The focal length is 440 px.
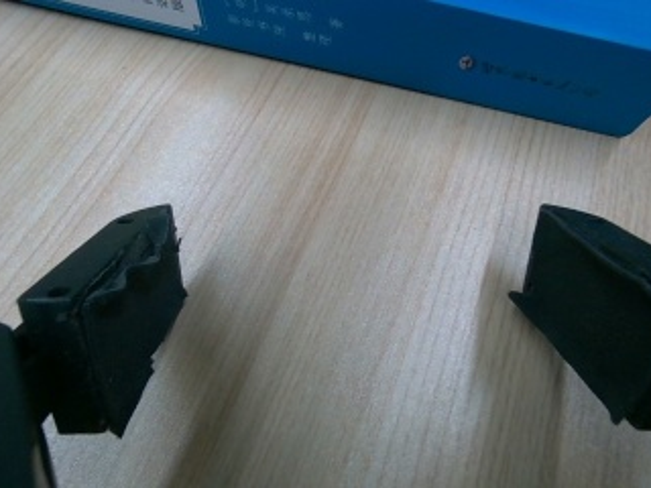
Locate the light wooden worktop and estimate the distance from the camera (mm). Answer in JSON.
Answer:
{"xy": [300, 253], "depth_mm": 105}

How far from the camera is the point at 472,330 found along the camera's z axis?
98 mm

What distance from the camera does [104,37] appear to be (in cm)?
13.3

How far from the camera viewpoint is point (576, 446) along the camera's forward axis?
0.088 metres

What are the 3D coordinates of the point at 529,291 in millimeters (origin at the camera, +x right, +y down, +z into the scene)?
(43, 10, 92)

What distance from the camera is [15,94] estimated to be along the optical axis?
12.4 cm

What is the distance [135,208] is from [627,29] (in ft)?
0.399

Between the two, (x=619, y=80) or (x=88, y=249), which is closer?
(x=88, y=249)

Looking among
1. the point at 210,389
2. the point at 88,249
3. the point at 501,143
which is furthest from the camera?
the point at 501,143

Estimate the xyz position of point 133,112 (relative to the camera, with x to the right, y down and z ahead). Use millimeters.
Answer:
(-53, -36, 121)

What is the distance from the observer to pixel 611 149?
11.9cm

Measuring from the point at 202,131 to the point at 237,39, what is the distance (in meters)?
0.029

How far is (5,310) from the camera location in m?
0.099

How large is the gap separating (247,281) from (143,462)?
0.042 m

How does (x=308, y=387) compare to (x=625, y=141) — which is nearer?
(x=308, y=387)

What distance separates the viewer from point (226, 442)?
0.290 feet

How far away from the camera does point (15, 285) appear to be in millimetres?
101

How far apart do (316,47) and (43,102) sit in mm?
78
